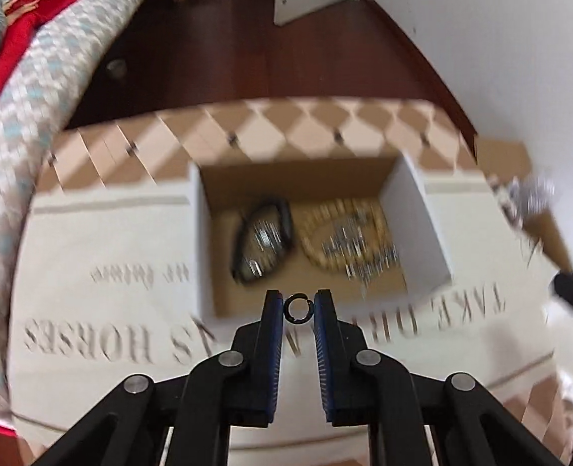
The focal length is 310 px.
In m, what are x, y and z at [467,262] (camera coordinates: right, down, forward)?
(0.192, 0.034, 0.288)

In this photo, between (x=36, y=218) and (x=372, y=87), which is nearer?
(x=36, y=218)

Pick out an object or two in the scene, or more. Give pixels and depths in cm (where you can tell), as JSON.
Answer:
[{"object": "small dark ring", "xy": [298, 309]}, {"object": "cardboard box", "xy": [419, 222], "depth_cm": 24.0}]

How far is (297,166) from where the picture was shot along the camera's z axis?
0.823 ft

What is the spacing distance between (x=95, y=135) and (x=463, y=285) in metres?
0.464

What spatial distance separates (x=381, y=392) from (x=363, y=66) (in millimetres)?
1435

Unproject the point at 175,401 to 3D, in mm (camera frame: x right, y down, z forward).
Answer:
(-28, 42, 65)

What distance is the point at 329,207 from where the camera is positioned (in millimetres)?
301

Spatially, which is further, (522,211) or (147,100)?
(147,100)

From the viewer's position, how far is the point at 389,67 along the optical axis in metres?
1.248

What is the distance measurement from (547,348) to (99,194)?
0.535 m

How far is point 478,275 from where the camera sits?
0.282 meters

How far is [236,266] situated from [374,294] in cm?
12.3

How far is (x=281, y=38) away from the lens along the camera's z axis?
1.286 m

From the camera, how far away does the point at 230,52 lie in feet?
3.915

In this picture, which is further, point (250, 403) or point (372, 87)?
point (372, 87)

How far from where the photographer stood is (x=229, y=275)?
263mm

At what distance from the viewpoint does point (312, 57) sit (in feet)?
3.995
